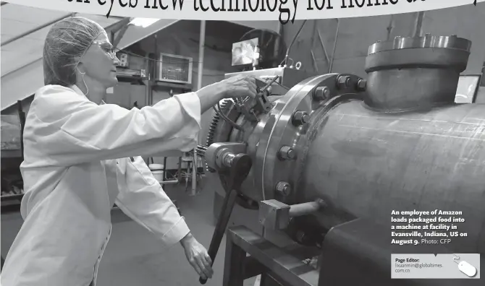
Between the black lever handle @ (228,203) and point (369,174), the more distant from the lens is the black lever handle @ (228,203).
The depth of the hair net @ (67,48) exceeds that of point (370,239) by 14.7 in.
Point (99,140) sits 38.2 in from the camera.
By my estimate, point (383,183) is 38.8 in from the camera.
Point (383,183) and the black lever handle @ (228,203) are 20.7 in apart.
